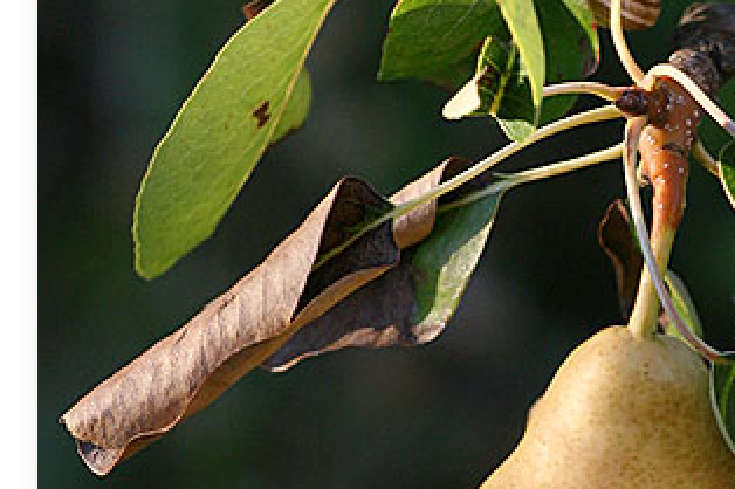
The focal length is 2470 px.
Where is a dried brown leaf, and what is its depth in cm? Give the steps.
Location: (249, 319)
Opposite edges: (80, 450), (450, 164)
Size in pixels = √((450 - 80)² + (450 - 164)²) = 468 px
True size ≈ 8.6 cm
Depth = focal length · true size / size in pixels = 2470 · 8.6 / 468 = 45.4 cm
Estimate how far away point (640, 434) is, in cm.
46.9
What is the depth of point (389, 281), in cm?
48.0
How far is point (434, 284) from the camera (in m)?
0.475
